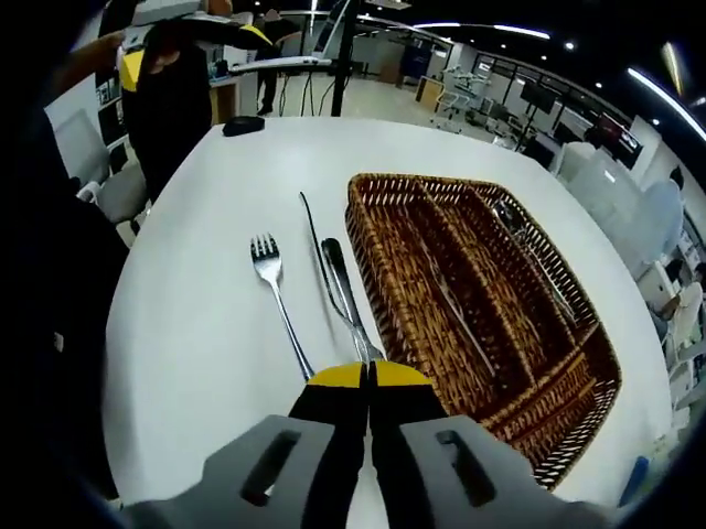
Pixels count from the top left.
<question>Let me know the depth of the fork at 320,259. Give it in mm. A rough figure will do. Just the number.</question>
<answer>198</answer>
<question>Check whether pixel 204,186 lies at a greater depth than the brown wicker basket at 381,259.</question>
<answer>yes</answer>
<question>Is the camera closer to pixel 505,247 than to pixel 460,328?</question>
<answer>no</answer>
<question>checking depth order, the white table at 188,331 or pixel 309,131 nearer the camera?</question>
<answer>white table at 188,331</answer>
<question>From where this photo was taken, how far away is pixel 256,403? Give it in mm. A rough figure will do. Just the number.</question>
<answer>119</answer>
<question>Estimate the camera's range to pixel 547,180. Give it in mm. A rough figure will do. Just the number.</question>
<answer>482</answer>
<question>Report the depth value at pixel 220,409. Give it in mm. A rough figure will do. Just the number.</question>
<answer>109</answer>
